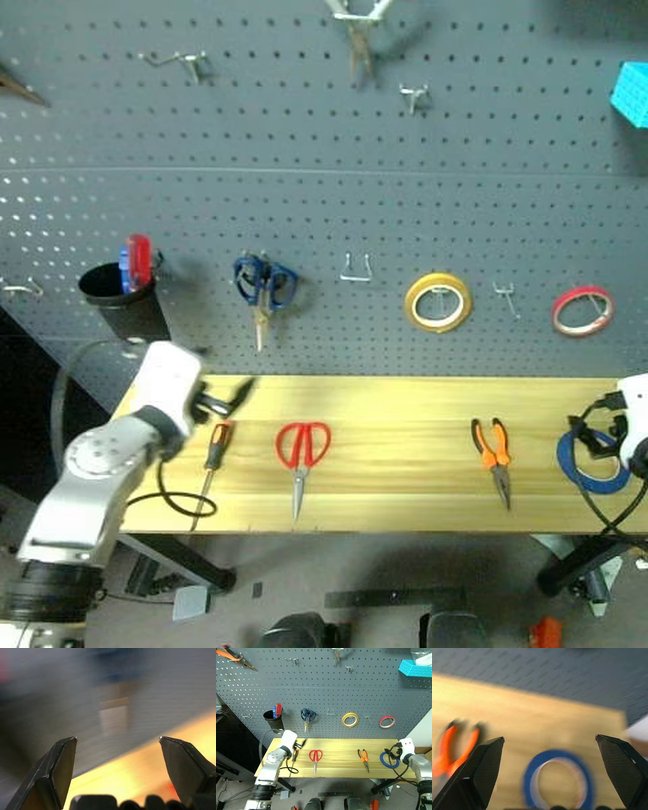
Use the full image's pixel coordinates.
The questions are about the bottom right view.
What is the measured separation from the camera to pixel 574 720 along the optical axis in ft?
0.925

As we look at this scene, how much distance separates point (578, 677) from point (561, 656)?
55mm

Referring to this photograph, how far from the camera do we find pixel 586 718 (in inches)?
11.37

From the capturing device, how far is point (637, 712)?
12.43 inches

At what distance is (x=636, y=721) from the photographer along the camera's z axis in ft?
1.126

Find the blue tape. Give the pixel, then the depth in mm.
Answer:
(557, 755), 236 mm

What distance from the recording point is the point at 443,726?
0.232 metres

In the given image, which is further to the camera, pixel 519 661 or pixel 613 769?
pixel 519 661

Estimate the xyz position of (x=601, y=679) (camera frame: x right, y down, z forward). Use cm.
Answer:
(11.8, -9.1, 24.5)

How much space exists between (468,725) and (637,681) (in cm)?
31.6

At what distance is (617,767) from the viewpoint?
79 millimetres

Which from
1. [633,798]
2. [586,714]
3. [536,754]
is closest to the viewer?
[633,798]

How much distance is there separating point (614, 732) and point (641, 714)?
0.104m

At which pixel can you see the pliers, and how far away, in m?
(446, 747), 0.204 m

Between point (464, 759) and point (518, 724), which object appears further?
point (518, 724)

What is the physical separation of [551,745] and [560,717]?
2.72 inches

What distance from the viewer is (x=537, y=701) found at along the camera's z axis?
0.290 m

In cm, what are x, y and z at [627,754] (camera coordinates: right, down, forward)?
(4.8, 1.4, 7.1)

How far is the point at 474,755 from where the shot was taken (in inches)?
2.84
